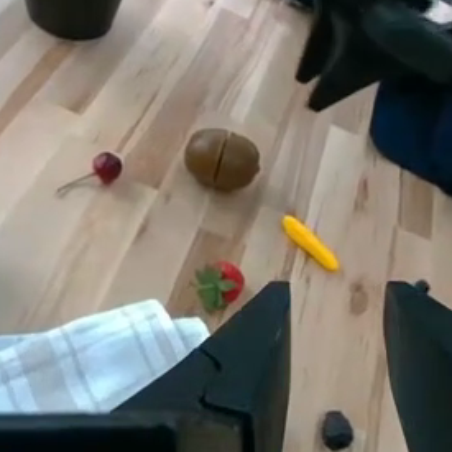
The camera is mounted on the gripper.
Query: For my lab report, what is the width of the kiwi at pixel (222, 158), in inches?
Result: About 2.5 inches, judging by the image.
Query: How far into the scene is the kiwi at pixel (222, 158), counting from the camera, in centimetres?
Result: About 45.6 centimetres.
